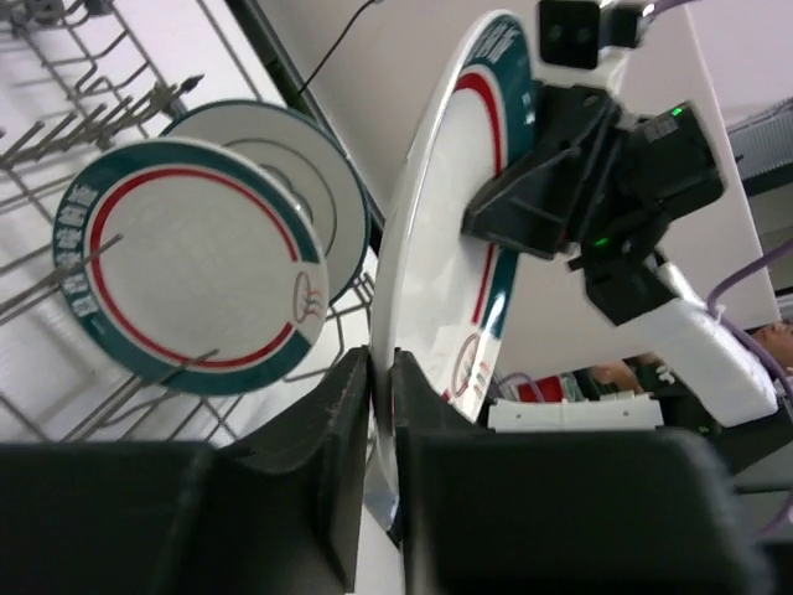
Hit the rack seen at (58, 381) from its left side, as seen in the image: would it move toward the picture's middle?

Yes.

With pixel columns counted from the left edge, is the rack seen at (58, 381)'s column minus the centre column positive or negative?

Negative.

